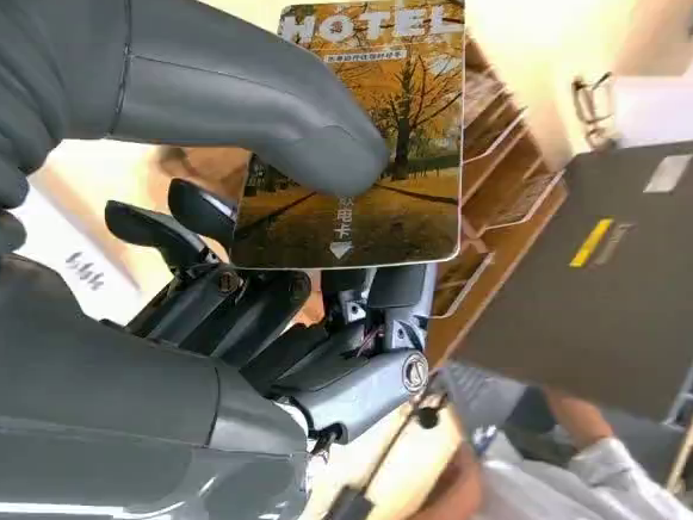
how far away is the point at (x=606, y=44) from the camera in this shot
Measure in mm. Leave out the unit. 655
Depth of the point at (x=618, y=56) from the viewer (mm)? Leave out the unit. 693
Camera-to-point at (x=678, y=13) range (mm)? Leave out the unit. 811
